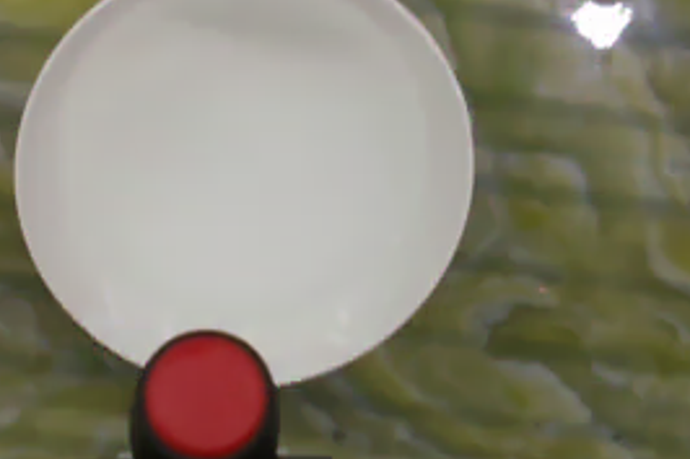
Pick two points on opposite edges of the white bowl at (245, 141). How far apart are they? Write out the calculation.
Physical span ≈ 18.2 cm
Edge pixels: (18, 133), (471, 191)
Apparent span = sqrt((471 - 18)^2 + (191 - 133)^2) = 457 px
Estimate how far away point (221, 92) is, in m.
0.520
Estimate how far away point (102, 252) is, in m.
0.508
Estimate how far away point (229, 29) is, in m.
0.511
